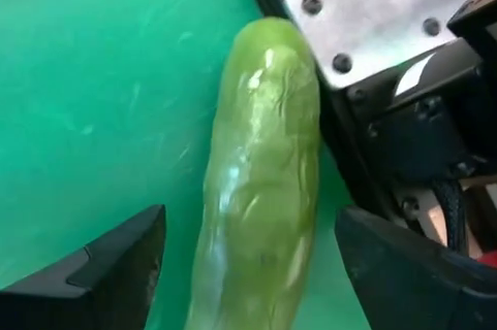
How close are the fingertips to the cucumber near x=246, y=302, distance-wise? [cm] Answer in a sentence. The separation between the fingertips and the cucumber near x=246, y=302 measures 2.8 centimeters.
